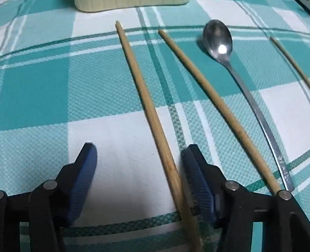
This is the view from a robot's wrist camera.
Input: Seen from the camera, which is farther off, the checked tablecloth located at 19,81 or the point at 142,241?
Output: checked tablecloth located at 19,81
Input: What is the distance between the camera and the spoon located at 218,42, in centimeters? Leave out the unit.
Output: 16.3
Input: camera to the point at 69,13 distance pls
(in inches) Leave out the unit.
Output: 7.4
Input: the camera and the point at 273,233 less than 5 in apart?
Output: yes
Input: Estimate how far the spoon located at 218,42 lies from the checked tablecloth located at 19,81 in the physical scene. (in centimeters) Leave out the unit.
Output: 19.4
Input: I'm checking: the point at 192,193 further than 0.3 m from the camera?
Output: no
